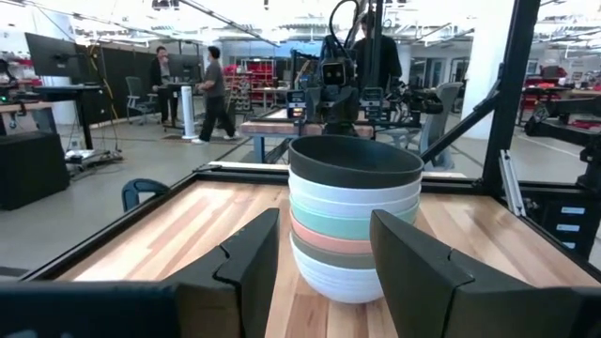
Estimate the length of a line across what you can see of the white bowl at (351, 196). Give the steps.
Actual size ≈ 13.1 cm
Opposite edges: (288, 184), (414, 194)
Size in the image = √((414 - 288)² + (194 - 184)²) = 126 px
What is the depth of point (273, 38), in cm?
509.2
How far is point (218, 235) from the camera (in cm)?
52.8
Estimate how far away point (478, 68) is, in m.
4.372
